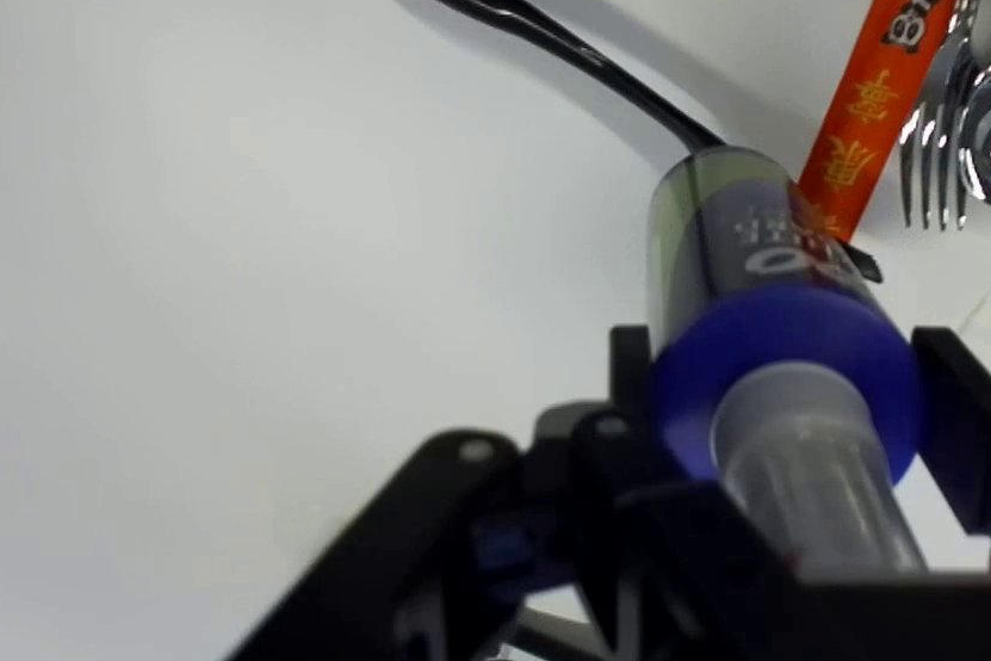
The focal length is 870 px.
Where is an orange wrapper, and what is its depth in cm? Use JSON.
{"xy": [905, 24], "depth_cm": 31.4}
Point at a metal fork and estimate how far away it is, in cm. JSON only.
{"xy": [931, 128], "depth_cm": 32.2}
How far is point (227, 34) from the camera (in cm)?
34.5
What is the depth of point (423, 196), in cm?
35.9
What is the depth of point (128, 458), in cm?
41.6
